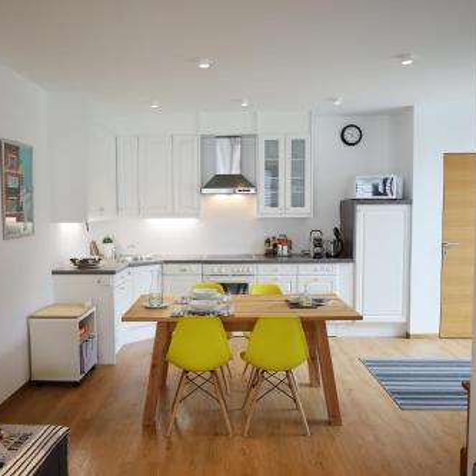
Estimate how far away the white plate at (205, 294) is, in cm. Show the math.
Endpoints: (189, 294), (221, 294)
Real size ≈ 24.0 cm
Size in pixels = 221 - 189 = 32 px
Focal length ≈ 470 px
Distance = focal length × real size / size in pixels = 470 × 24.0 / 32 = 352.5 cm
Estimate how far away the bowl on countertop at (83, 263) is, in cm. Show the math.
Endpoints: (70, 262), (101, 261)
Real size ≈ 31.0 cm
Size in pixels = √((101 - 70)² + (262 - 261)²) = 31 px
Distance = focal length × real size / size in pixels = 470 × 31.0 / 31 = 470.0 cm
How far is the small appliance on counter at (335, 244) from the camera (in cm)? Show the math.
Endpoints: (338, 227), (330, 257)
Real size ≈ 37.6 cm
Size in pixels = √((338 - 330)² + (257 - 227)²) = 31 px
Distance = focal length × real size / size in pixels = 470 × 37.6 / 31 = 570.1 cm
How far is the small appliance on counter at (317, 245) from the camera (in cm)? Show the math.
Endpoints: (316, 229), (317, 258)
Real size ≈ 35.2 cm
Size in pixels = √((317 - 316)² + (258 - 229)²) = 29 px
Distance = focal length × real size / size in pixels = 470 × 35.2 / 29 = 570.5 cm
